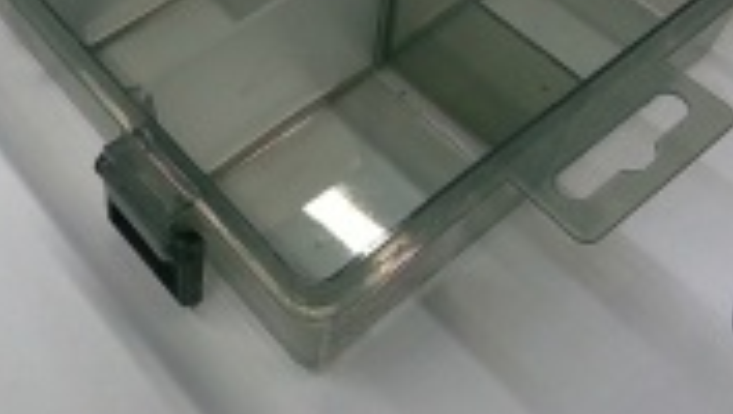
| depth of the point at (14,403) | 6.6 in |
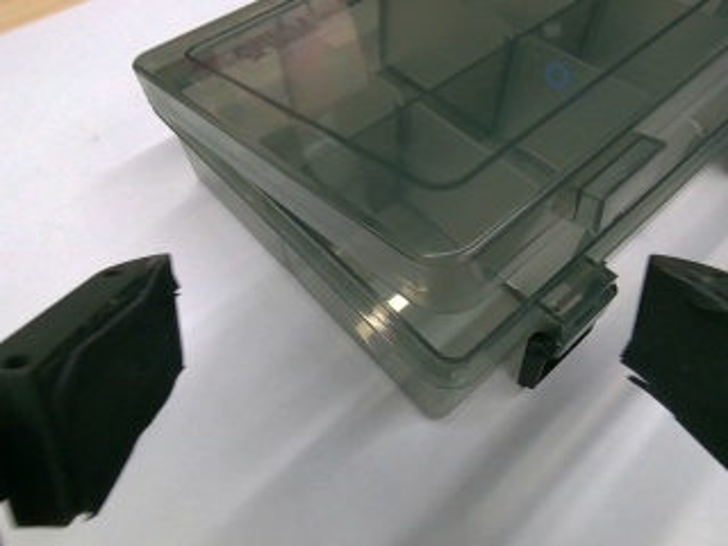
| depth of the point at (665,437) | 4.9 in |
